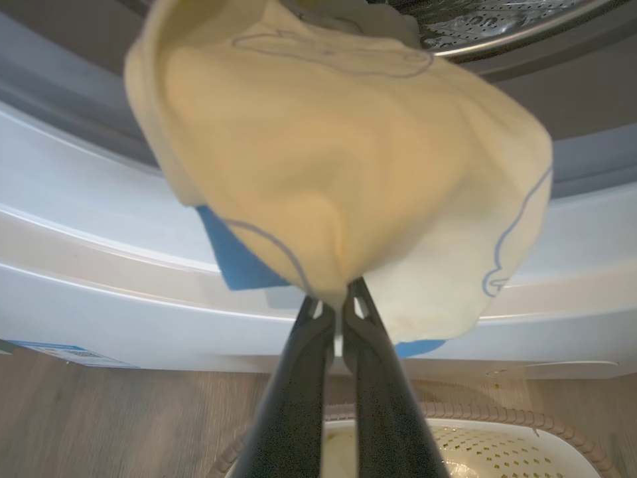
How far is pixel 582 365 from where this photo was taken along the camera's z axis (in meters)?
0.253

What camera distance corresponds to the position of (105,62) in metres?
0.093

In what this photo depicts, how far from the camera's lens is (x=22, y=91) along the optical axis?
0.297 feet

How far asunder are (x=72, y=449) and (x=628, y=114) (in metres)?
0.524

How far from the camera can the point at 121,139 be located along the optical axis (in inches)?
4.13

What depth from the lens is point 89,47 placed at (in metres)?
0.092

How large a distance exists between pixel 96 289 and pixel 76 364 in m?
0.331

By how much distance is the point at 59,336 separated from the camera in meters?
0.264

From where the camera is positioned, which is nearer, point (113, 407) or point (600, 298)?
point (600, 298)

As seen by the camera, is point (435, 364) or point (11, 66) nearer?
point (11, 66)

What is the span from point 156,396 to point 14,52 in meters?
0.396

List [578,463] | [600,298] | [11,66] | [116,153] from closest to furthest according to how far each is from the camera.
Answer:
[11,66], [116,153], [600,298], [578,463]

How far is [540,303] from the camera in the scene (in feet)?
0.516

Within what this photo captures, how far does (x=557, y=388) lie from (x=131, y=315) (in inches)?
18.06

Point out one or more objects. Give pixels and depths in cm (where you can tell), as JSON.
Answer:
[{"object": "clothes", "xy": [342, 166]}, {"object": "washing machine", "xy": [50, 279], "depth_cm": 16.0}]

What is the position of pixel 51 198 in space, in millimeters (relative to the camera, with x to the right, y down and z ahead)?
(-105, -16, 132)

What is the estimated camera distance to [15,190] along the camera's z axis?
0.128m

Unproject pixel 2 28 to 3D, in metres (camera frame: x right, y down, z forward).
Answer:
(-0.079, -0.053, 0.080)
